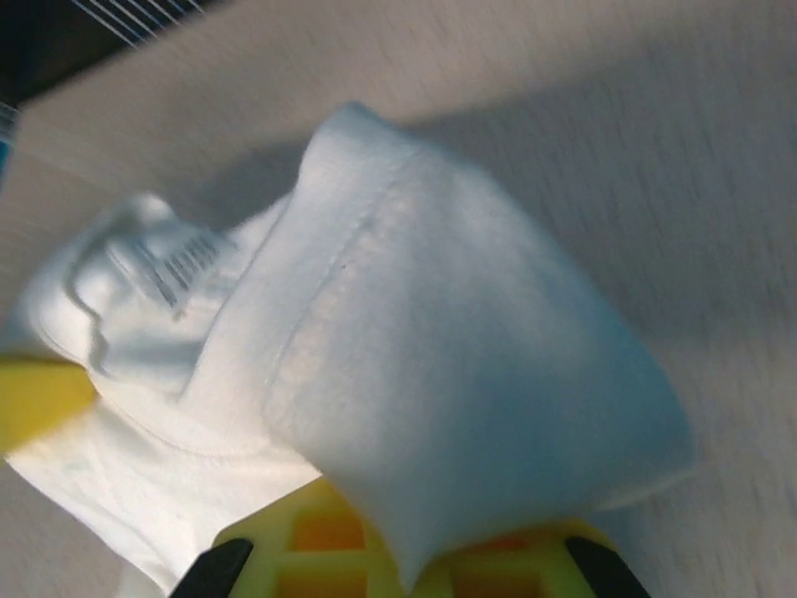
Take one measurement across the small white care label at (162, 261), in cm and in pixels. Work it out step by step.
Real size ≈ 3.1 cm
Edges: (137, 288), (194, 227)
Apparent size = √((194 − 137)² + (288 − 227)²) = 83 px
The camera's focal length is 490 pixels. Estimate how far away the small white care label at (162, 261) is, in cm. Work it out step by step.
Distance from the camera = focal length × real size / apparent size = 490 × 3.1 / 83 = 18.3 cm
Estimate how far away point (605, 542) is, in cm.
6.2
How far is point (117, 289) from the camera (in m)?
0.174
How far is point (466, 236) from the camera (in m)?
0.072
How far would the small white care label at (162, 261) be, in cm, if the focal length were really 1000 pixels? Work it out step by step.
Distance from the camera = focal length × real size / apparent size = 1000 × 3.1 / 83 = 37.3 cm
